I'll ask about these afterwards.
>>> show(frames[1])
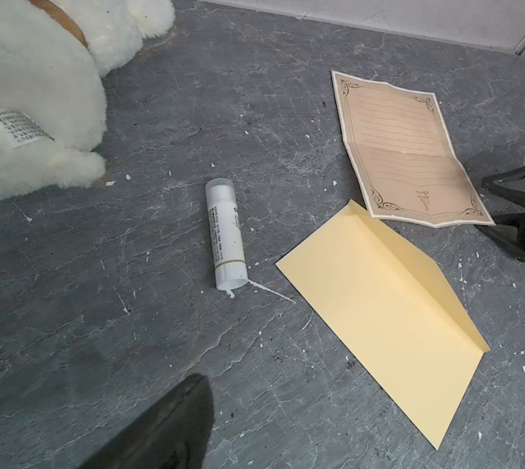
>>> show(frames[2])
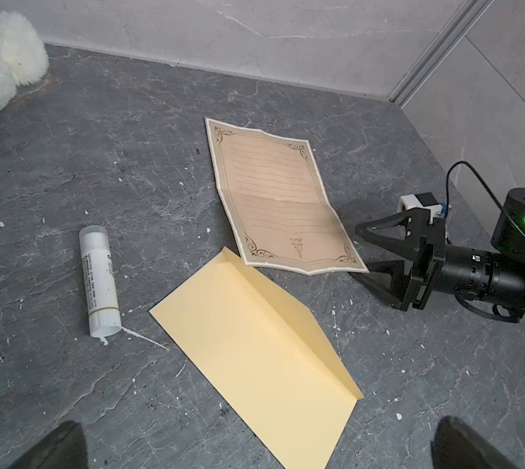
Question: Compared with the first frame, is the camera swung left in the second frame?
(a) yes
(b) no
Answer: b

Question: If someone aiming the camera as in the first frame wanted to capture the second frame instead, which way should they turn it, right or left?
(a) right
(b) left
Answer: a

